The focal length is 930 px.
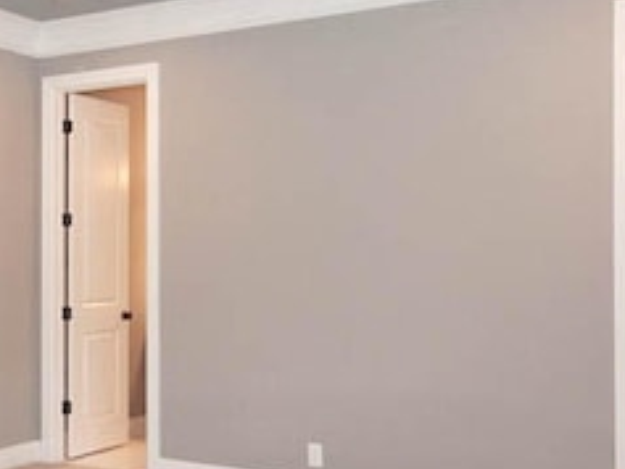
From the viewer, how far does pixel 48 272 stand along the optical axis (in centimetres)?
570

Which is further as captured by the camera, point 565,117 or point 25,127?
point 25,127

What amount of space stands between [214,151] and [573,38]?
1.88 metres

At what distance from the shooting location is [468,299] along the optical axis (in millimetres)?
4735

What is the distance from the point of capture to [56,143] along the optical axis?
5741mm

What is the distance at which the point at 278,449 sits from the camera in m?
5.07

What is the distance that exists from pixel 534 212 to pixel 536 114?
1.48 ft

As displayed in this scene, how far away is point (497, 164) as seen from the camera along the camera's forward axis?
15.4 feet

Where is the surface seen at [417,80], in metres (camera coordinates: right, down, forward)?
(0.49, -0.76, 4.85)

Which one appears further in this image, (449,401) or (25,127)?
(25,127)

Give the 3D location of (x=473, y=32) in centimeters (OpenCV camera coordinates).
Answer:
(73, -96, 476)

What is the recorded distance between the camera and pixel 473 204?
4740 mm

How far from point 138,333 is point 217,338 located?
8.26ft

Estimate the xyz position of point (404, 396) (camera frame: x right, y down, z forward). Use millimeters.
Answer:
(434, 812, 4829)

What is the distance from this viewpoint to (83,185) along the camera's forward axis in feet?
19.3

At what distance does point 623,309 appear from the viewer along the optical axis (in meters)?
4.46

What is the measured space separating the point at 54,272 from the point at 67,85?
3.90 feet

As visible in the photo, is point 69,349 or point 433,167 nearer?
point 433,167

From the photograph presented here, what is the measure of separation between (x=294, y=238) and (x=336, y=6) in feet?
4.03

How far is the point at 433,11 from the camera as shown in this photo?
4.83 meters

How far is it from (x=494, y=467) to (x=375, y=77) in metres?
2.00
